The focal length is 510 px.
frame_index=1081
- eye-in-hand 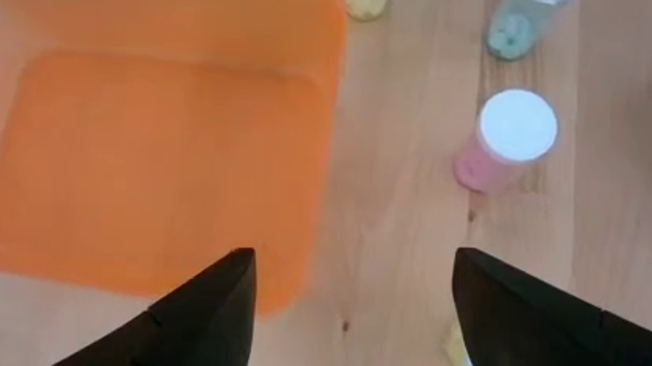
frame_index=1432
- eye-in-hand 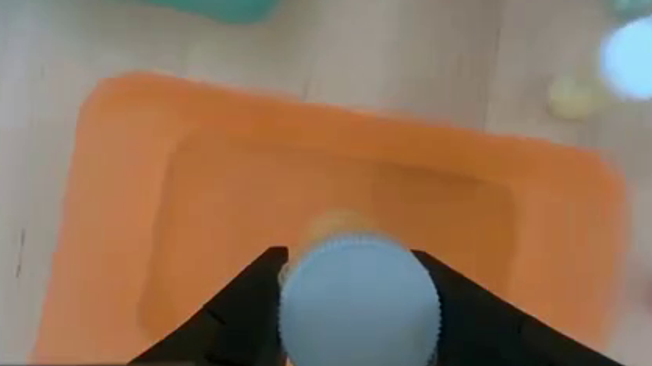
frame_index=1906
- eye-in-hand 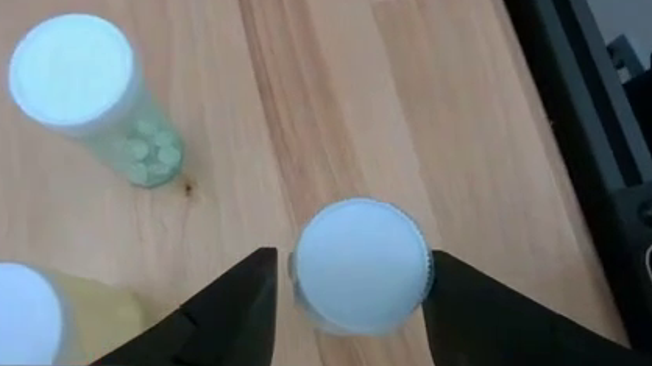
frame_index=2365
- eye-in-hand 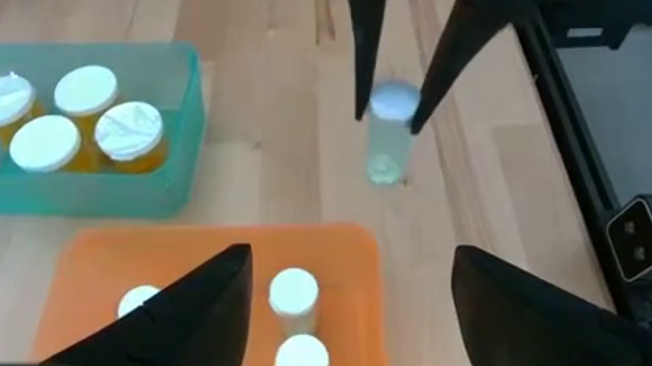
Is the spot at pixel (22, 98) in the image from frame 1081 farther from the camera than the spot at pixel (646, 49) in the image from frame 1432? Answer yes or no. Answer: yes
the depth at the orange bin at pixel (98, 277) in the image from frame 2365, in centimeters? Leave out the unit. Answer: 32.2
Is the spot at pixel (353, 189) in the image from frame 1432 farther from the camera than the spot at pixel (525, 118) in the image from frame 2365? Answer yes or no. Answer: no
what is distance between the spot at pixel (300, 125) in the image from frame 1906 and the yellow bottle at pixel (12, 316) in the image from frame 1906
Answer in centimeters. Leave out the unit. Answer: 10.6
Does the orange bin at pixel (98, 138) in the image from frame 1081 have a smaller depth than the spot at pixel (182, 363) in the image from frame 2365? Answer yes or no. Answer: no
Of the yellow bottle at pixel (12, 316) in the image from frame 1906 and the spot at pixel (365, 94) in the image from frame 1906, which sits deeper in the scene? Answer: spot at pixel (365, 94) in the image from frame 1906
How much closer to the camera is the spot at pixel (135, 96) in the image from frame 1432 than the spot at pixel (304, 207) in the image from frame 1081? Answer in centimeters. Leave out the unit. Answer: 4.6
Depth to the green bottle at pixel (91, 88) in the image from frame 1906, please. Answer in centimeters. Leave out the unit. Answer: 10.7
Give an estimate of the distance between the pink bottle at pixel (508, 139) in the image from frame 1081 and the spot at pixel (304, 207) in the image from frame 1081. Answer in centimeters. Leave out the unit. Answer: 9.9
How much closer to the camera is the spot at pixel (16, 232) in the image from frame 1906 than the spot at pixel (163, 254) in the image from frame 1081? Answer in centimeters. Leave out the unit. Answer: 8.0
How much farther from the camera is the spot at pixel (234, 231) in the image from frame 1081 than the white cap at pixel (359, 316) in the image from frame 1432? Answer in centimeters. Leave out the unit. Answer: 16.3
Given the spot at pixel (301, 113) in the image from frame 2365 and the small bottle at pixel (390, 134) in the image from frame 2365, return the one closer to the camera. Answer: small bottle at pixel (390, 134) in the image from frame 2365
